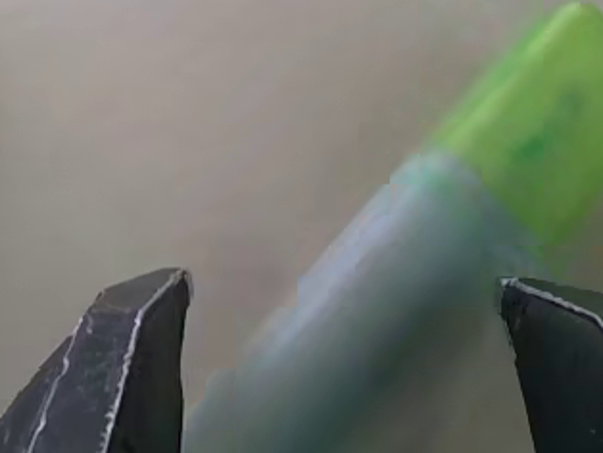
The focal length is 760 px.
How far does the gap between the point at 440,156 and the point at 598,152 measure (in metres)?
0.025

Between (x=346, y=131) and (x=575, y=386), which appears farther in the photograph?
(x=346, y=131)

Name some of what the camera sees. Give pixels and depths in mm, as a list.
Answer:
- highlighter [454, 252]: 107 mm

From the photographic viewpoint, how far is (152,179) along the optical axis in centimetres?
12.4

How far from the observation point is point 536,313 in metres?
0.097

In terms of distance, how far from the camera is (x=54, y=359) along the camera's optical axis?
7.2cm

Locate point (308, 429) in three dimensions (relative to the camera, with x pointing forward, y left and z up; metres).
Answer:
(0.099, -0.001, -0.026)

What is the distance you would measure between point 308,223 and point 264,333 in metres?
0.023

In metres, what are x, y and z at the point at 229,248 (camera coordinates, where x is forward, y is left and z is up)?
(0.120, 0.011, -0.003)

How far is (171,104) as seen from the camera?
0.421 ft

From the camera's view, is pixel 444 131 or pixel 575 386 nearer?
pixel 575 386

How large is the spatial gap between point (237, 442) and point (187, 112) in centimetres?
5.7

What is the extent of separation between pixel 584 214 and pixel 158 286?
0.067m

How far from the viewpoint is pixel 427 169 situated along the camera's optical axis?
10.9 cm

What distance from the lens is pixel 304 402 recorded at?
9.9 cm

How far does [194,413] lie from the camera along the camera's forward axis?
106 millimetres

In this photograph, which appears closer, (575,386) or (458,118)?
(575,386)

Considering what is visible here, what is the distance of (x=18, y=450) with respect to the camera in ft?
0.207
